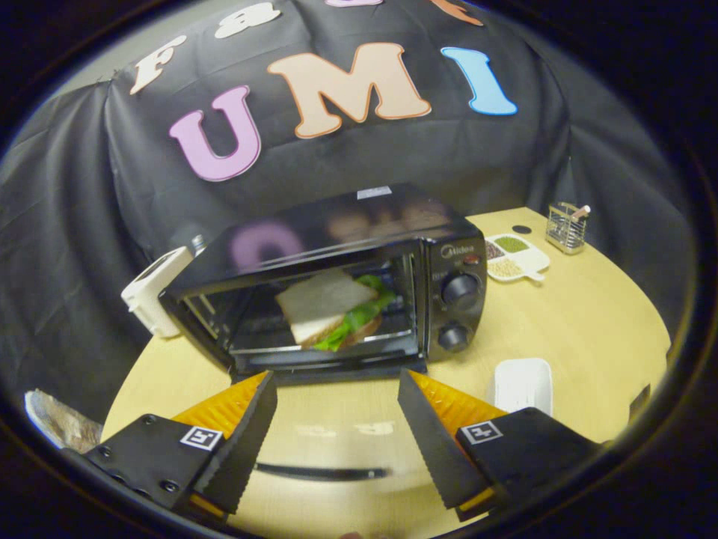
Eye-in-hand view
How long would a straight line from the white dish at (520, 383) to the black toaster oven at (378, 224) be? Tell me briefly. 9.4 in or so.
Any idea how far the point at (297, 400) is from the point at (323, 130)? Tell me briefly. Just about 25.6 in.
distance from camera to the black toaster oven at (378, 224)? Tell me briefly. 8.7 in.
